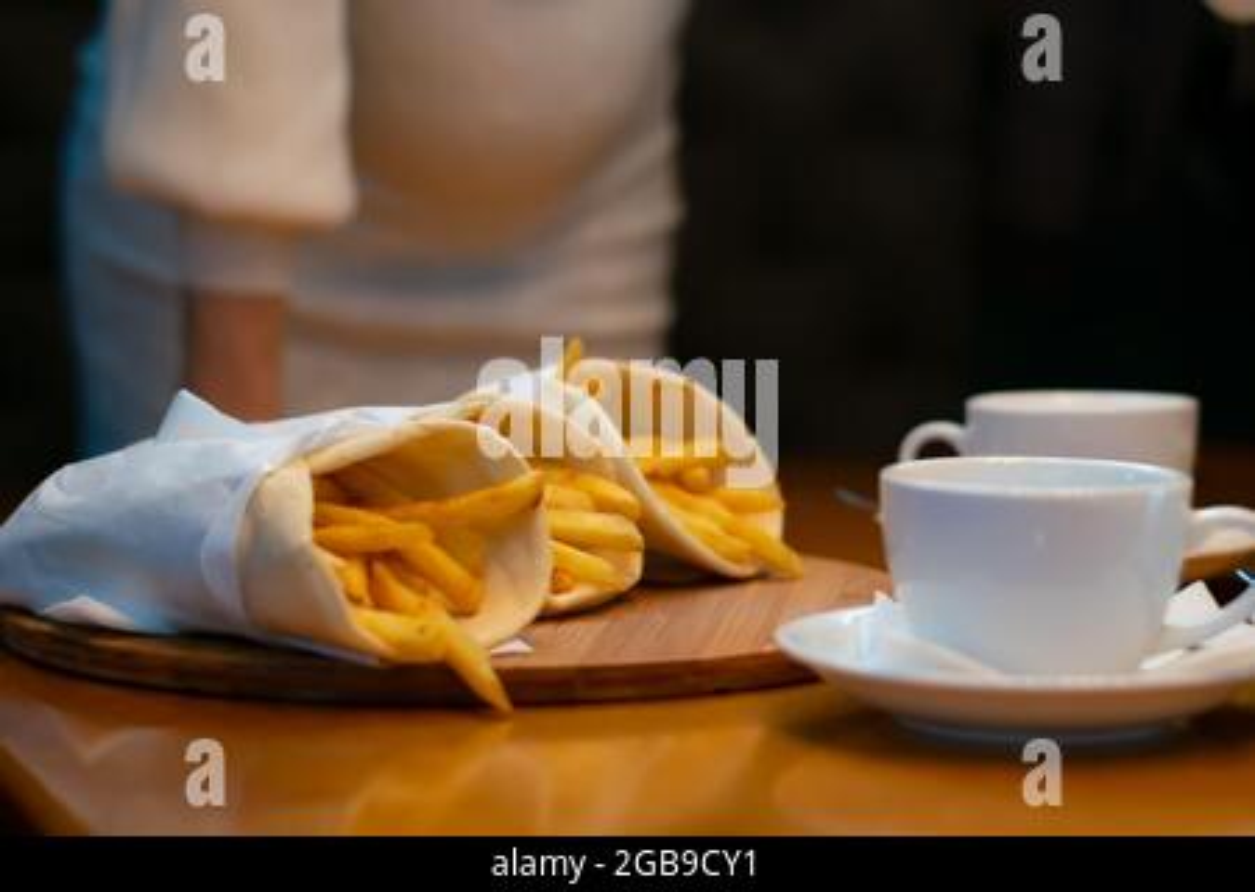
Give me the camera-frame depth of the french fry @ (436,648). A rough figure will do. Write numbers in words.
forty-one inches
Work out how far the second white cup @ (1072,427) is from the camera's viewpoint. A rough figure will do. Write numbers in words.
fifty-two inches
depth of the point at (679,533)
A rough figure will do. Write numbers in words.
forty-six inches
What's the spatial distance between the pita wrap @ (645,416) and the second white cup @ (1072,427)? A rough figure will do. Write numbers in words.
eight inches
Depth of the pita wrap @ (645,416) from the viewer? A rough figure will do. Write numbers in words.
forty-nine inches
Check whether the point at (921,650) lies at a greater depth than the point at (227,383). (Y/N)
N
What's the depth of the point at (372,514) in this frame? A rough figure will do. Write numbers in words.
forty-two inches
